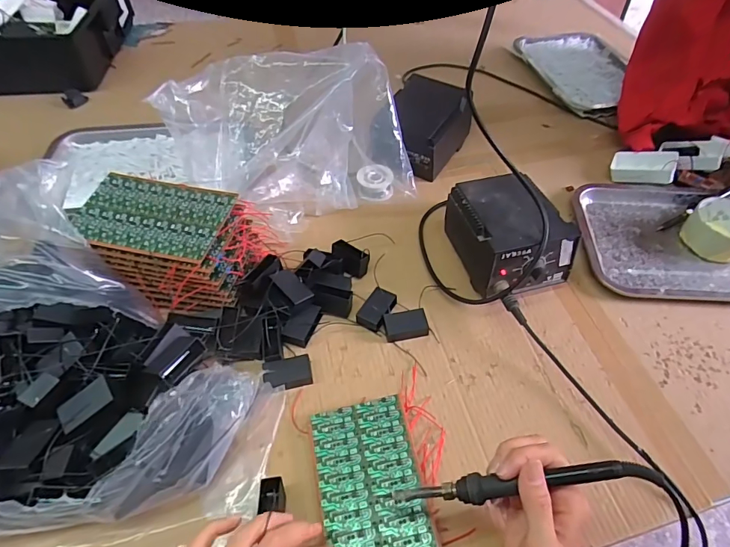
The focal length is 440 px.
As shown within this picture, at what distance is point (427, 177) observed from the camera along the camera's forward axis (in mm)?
689

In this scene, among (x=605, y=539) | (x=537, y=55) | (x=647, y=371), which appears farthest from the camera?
(x=537, y=55)

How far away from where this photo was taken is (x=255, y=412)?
17.93 inches

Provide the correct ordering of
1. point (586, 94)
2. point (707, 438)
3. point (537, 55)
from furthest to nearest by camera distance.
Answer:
point (537, 55) > point (586, 94) > point (707, 438)

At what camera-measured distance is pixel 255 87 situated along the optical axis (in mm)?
604

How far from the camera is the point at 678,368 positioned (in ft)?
1.53

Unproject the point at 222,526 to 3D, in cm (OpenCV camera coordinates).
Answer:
(-10.2, 18.5, 33.6)

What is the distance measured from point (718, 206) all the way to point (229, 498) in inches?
27.62

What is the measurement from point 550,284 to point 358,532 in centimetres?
34.6

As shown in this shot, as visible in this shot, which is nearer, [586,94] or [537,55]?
[586,94]

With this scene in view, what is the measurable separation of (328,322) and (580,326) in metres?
0.30

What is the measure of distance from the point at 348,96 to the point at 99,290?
347 millimetres

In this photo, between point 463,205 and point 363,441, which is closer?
point 363,441

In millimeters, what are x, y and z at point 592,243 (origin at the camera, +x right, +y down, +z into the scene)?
(307, -40, 567)

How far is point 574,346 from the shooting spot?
0.49m

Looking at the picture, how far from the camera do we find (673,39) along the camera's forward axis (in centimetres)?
67.0

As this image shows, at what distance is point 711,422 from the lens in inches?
16.71

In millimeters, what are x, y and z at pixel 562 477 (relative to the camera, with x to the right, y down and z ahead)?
(147, 152, 317)

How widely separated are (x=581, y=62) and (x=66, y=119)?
1003 mm

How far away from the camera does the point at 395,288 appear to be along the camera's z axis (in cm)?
56.0

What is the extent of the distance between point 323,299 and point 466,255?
0.19 metres

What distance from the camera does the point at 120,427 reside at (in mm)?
428

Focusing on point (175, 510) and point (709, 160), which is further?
point (709, 160)
